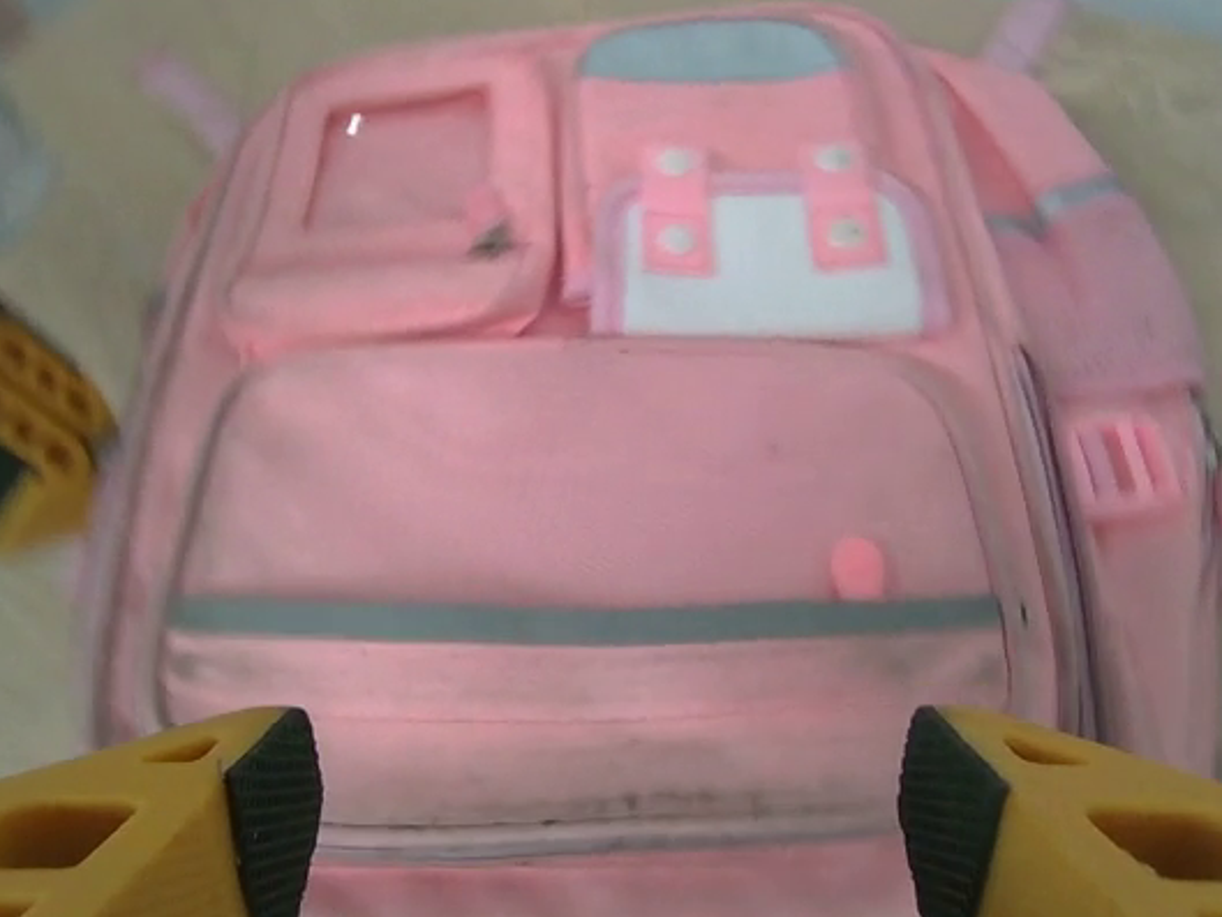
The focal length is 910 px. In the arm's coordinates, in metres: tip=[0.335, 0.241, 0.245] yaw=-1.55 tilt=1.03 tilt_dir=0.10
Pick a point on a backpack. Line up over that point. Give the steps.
Backpack: at (647, 405)
Going straight down, the gripper lands at: (705, 901)
Offset right in the picture ≈ -0.009 m
Offset up in the picture ≈ 0.141 m
Picture right, in the arm's axes = (cos(yaw), sin(yaw)) = (cos(-1.55), sin(-1.55)) = (0.021, -1.000)
Picture up, in the arm's axes = (-sin(yaw), cos(yaw)) = (1.000, 0.021)
Move = offset right × picture right + offset up × picture up = -0.009 × (0.021, -1.000) + 0.141 × (1.000, 0.021) = (0.141, 0.012) m
New position = tip + move = (0.335, 0.241) + (0.141, 0.012) = (0.476, 0.253) m
Length of the move = √(0.141² + 0.012²) = 0.142 m
Lined up already (within 0.02 m)? 0.142 ≥ 0.02, so no
